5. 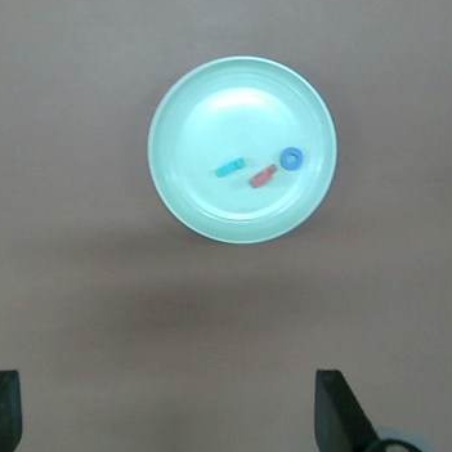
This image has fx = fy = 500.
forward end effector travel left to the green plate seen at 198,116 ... 0.388 meters
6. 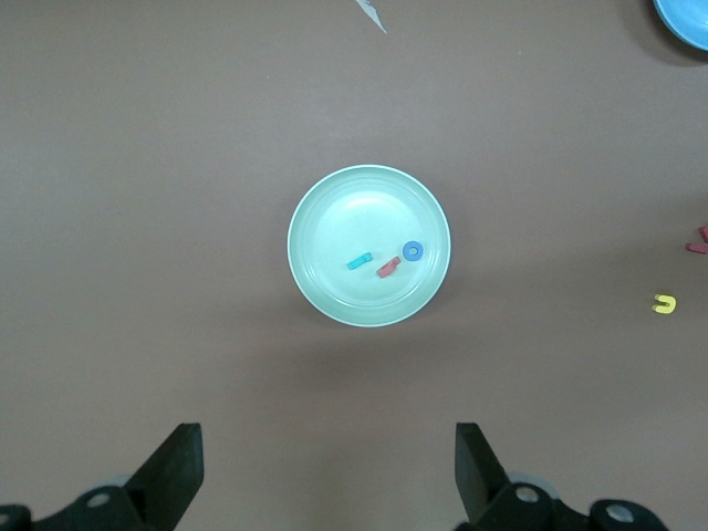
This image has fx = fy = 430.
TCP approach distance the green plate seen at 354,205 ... 0.378 meters
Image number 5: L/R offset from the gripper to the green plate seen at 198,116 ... 0.007 meters right
